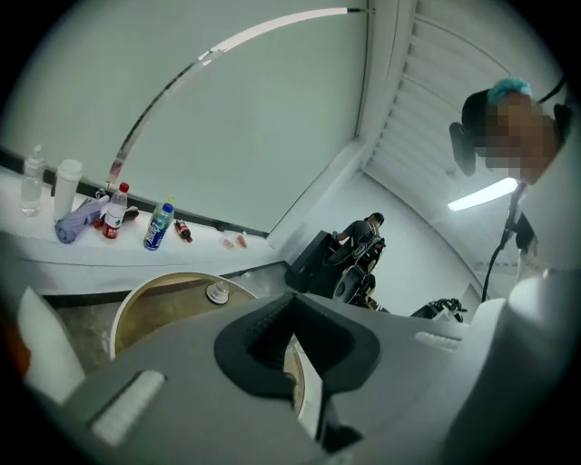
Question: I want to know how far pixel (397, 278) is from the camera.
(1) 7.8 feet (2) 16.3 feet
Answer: 1

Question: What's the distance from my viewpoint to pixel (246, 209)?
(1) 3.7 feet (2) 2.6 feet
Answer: 1

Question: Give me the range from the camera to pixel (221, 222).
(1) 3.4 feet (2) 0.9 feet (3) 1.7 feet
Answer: 1

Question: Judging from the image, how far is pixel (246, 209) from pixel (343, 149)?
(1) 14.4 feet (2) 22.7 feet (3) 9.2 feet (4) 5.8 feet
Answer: 4

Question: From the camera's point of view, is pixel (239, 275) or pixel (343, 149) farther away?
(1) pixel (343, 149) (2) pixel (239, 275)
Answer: 1

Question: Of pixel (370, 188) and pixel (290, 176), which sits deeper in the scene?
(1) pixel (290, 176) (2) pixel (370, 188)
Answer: 2

